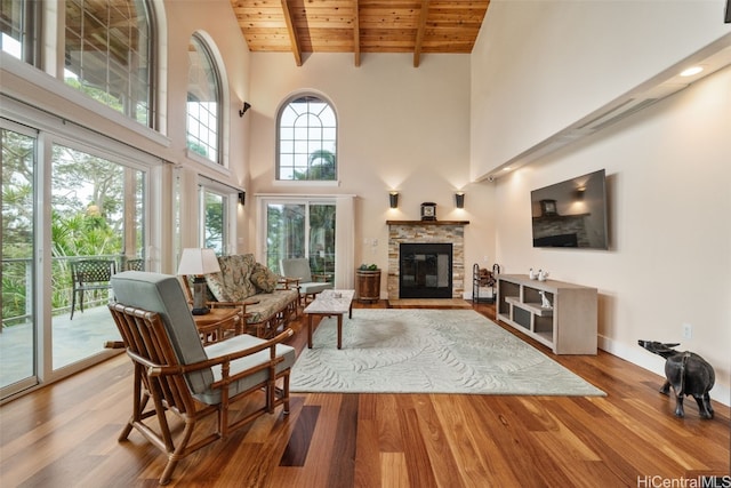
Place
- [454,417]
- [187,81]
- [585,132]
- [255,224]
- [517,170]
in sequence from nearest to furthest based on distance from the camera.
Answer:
[454,417] → [585,132] → [187,81] → [517,170] → [255,224]

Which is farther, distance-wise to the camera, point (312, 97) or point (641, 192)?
point (312, 97)

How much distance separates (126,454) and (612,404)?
3.19 metres

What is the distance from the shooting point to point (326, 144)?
257 inches

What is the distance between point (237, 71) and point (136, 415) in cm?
595

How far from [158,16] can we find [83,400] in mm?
4159

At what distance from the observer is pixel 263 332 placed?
132 inches

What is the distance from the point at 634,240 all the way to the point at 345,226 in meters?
4.46

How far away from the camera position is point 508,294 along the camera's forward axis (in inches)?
181

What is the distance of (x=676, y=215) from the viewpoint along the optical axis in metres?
2.56

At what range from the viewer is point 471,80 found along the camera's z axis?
6.34m

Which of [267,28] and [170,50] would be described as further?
[267,28]

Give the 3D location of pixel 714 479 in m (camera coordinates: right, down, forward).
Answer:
(1.73, 1.17, 1.50)

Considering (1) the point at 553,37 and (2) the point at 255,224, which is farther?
(2) the point at 255,224

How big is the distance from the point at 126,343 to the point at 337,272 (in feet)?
14.9

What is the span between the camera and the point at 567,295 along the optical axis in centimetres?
319

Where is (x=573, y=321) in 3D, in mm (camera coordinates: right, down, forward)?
(2207, 822, 3188)

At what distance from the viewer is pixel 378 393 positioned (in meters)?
2.33

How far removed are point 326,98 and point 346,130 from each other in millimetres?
865

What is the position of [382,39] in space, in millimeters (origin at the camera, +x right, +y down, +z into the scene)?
(333, -4114, 6059)

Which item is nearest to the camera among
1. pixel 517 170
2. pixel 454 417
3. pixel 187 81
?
pixel 454 417

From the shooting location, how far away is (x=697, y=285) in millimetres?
2400

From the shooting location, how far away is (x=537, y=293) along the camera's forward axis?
4117 millimetres
